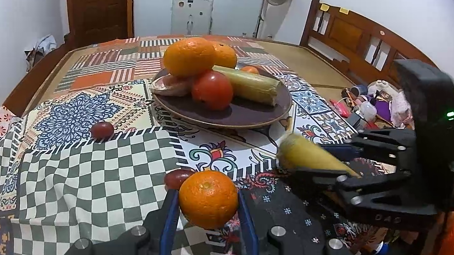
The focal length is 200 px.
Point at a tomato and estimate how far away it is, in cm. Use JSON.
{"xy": [211, 88], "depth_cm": 20.7}
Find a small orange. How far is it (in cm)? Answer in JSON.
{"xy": [208, 195], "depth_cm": 10.4}
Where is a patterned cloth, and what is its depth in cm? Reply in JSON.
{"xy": [44, 150], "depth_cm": 17.5}
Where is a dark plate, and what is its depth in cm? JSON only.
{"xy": [243, 112], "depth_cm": 23.9}
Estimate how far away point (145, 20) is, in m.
1.640
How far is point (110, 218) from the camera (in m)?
0.135
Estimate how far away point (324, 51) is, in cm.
127.6
